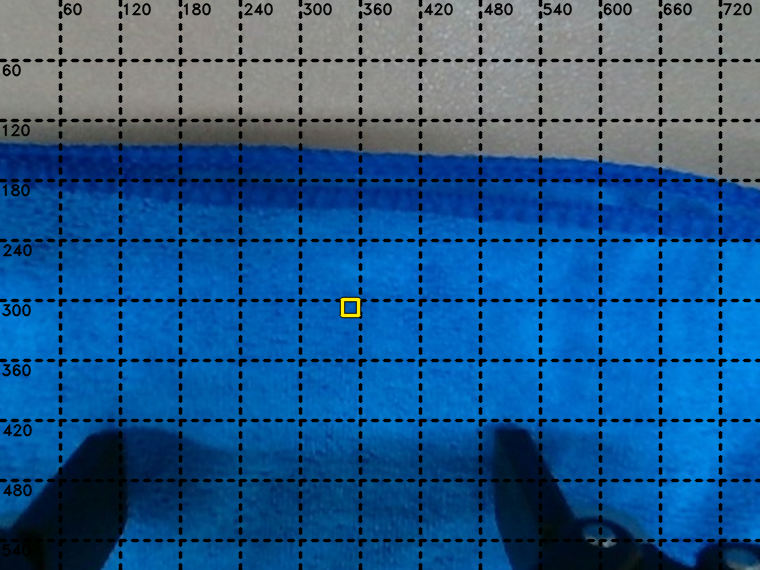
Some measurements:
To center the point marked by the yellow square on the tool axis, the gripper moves 1.0 cm right and 4.0 cm up.
